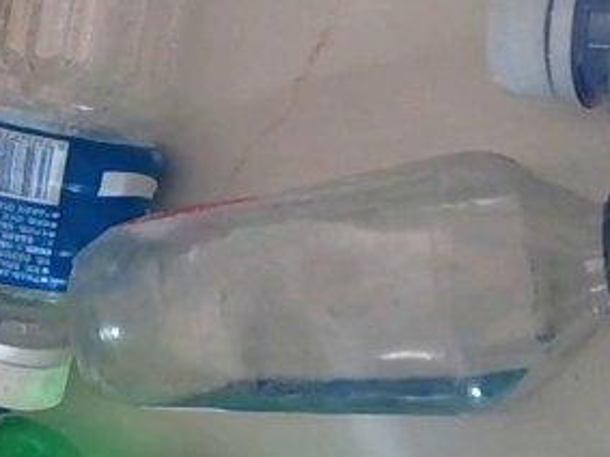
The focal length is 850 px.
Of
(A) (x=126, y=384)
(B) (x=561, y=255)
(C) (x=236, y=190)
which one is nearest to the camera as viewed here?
(B) (x=561, y=255)

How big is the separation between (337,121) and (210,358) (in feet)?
0.265

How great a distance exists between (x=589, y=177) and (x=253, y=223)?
0.263 feet

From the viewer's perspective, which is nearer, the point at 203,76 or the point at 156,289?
the point at 156,289

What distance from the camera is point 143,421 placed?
28.1 cm

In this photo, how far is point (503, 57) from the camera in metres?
0.174

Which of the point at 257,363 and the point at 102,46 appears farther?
the point at 102,46

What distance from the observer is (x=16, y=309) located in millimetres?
251

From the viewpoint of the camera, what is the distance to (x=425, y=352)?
171mm

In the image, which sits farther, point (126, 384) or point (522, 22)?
point (126, 384)

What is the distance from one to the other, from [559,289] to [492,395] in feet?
0.080

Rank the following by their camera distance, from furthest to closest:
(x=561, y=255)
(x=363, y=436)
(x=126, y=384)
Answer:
(x=363, y=436)
(x=126, y=384)
(x=561, y=255)

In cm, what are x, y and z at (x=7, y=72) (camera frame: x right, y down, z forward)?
(-8.3, -4.4, 23.1)

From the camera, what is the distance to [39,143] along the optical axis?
0.230m

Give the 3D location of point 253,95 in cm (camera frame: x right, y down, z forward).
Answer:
(-1.6, -4.1, 25.9)

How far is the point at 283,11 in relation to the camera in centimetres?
25.3

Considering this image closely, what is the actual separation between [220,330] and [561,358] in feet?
0.244

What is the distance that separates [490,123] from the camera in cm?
21.7

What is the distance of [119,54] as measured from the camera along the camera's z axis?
0.771ft

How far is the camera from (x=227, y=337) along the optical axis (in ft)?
0.640

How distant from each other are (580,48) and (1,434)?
21.1 cm

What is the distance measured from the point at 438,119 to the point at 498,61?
0.162 feet

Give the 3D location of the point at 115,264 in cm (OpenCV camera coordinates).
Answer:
(-4.8, 0.9, 21.1)
